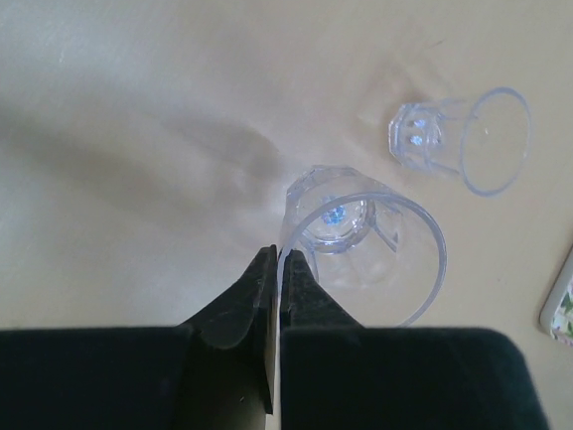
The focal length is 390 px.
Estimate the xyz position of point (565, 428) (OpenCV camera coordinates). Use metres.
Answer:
(0.400, 0.306, 0.541)

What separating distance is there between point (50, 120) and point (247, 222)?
4.62 inches

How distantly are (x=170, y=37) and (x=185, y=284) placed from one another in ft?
0.455

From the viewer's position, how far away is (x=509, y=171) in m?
0.345

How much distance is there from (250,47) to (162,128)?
0.222ft

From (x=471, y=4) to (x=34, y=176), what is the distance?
1.002 feet

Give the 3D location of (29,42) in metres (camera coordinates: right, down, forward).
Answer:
(-0.116, -0.078, 0.176)

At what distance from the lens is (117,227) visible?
0.697 feet

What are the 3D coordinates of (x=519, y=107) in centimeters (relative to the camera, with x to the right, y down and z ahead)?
(20.4, -9.4, 33.0)

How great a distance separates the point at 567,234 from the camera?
41.6 centimetres

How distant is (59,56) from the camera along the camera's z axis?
0.182 metres

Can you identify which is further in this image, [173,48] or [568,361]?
[568,361]

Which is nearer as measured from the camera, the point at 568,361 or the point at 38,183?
the point at 38,183

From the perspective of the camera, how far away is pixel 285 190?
0.251 metres

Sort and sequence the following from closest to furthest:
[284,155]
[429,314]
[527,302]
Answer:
1. [284,155]
2. [429,314]
3. [527,302]

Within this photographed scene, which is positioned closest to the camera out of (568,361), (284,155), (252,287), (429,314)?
(252,287)

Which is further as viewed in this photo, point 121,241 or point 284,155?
point 284,155

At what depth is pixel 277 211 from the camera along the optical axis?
252mm

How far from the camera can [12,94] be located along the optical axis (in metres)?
0.178

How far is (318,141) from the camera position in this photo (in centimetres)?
25.2

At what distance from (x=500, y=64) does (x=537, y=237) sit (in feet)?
0.625

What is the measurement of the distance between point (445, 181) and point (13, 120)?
0.288 meters

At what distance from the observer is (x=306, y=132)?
9.73 inches
